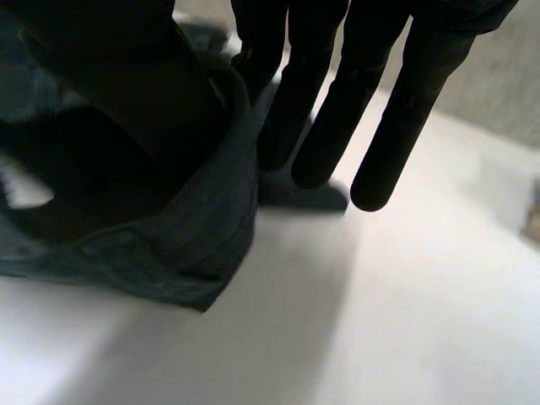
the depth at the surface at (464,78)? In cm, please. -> In this image, the depth of the surface at (464,78) is roughly 60.2 centimetres.
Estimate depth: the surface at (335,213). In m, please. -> The surface at (335,213) has a depth from the camera of 0.246 metres.
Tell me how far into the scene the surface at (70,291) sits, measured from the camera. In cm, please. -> Relative to the camera, the surface at (70,291) sits at a depth of 16.1 centimetres.
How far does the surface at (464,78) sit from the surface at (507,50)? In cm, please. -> The segment joining the surface at (507,50) and the surface at (464,78) has a length of 7.2 centimetres.
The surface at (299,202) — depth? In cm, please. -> The distance from the camera to the surface at (299,202) is 24.2 centimetres.
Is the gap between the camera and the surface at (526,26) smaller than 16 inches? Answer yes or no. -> no
